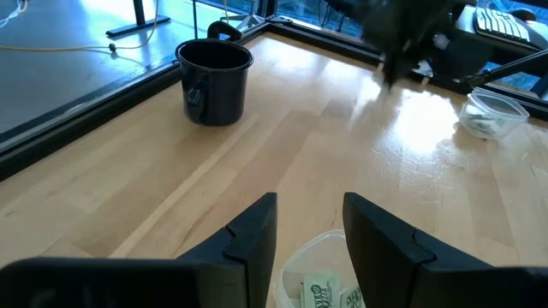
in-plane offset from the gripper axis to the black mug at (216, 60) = left 10.1 centimeters, up 4.9 centimeters
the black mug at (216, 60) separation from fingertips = 35.8 centimeters
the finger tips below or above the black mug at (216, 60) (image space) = below
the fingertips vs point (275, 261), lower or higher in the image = higher
